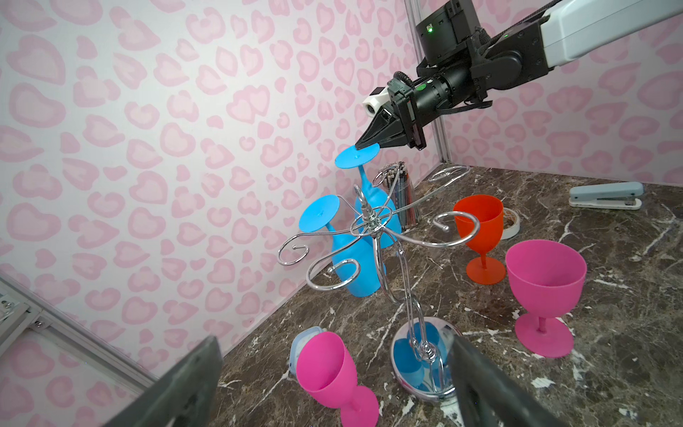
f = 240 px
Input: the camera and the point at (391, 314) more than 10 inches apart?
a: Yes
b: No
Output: a: Yes
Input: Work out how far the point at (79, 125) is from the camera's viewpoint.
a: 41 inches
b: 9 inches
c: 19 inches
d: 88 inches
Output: c: 19 inches
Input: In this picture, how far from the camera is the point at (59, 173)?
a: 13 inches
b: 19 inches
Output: b: 19 inches
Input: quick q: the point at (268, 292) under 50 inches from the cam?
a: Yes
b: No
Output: a: Yes
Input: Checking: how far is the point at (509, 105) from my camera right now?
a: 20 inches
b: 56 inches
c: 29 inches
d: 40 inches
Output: c: 29 inches
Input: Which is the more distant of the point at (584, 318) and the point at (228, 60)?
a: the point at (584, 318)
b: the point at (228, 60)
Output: b: the point at (228, 60)
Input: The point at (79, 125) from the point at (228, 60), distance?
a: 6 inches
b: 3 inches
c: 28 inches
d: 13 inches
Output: d: 13 inches
